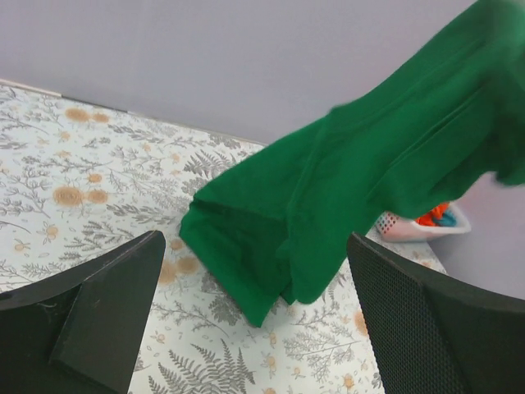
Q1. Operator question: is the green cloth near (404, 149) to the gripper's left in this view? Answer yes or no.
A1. no

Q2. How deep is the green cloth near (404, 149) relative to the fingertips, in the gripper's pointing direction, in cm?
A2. 11.7

